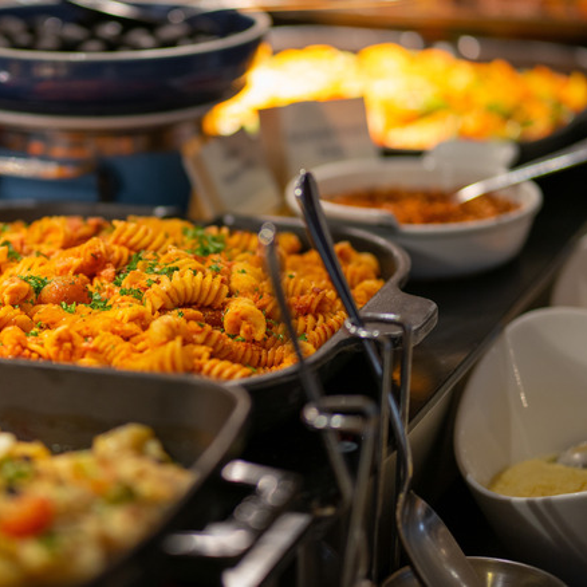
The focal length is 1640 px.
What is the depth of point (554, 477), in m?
0.790
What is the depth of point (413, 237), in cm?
87.6
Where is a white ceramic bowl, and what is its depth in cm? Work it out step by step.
Position in the image: (430, 239)
Edge pixels: (291, 182), (524, 239)
Apparent span = sqrt((524 - 291)^2 + (239 - 182)^2) = 240 px
True span ≈ 13.1 cm
Distance from the camera = focal length * true span / apparent span = 1640 * 13.1 / 240 = 89.5 cm
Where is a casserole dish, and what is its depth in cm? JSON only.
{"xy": [410, 106], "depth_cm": 119.6}
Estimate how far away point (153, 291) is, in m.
0.728
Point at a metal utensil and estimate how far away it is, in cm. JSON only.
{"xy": [548, 162], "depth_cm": 94.6}
